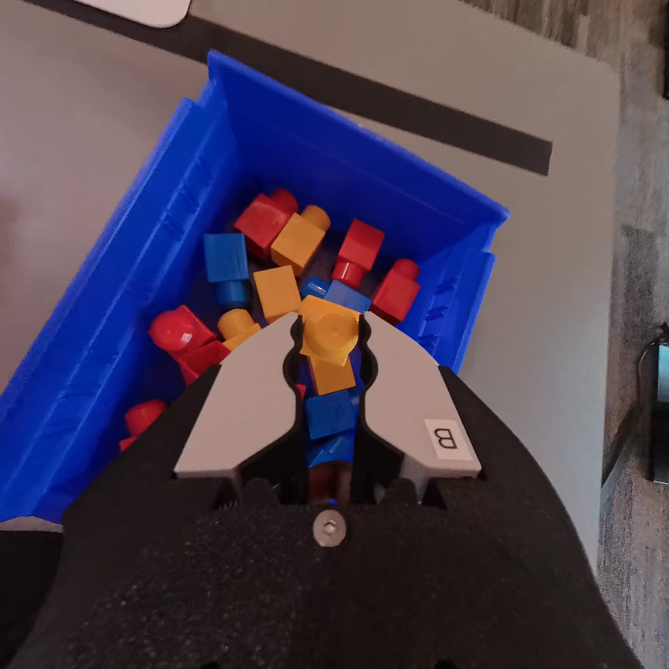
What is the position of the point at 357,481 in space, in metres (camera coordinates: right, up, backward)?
(0.016, -0.103, -0.197)

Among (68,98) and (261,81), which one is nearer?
(261,81)

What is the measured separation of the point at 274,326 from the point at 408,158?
0.489 feet

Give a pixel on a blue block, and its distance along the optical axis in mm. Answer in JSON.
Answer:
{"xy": [329, 416], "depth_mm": 221}

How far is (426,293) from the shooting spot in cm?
24.2

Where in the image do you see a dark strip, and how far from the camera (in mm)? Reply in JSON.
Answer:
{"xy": [434, 119], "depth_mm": 310}

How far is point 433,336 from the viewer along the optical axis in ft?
0.66

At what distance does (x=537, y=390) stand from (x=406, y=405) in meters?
0.29

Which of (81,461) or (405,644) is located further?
(81,461)

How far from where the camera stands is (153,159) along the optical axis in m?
0.15

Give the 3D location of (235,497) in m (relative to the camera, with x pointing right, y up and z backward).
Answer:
(-0.023, -0.038, -0.065)

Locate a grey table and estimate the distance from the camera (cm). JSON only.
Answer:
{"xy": [543, 289], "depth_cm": 31.1}

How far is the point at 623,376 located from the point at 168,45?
1.69 metres

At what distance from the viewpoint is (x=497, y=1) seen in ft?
4.14

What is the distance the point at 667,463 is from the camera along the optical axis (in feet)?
3.69

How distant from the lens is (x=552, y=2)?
132.1 cm

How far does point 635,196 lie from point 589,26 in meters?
0.86

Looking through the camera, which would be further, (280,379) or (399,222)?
(399,222)

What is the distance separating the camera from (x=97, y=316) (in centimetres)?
15.7

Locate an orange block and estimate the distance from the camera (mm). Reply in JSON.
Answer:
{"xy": [327, 336], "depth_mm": 131}

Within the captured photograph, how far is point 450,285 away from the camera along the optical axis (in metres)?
0.21
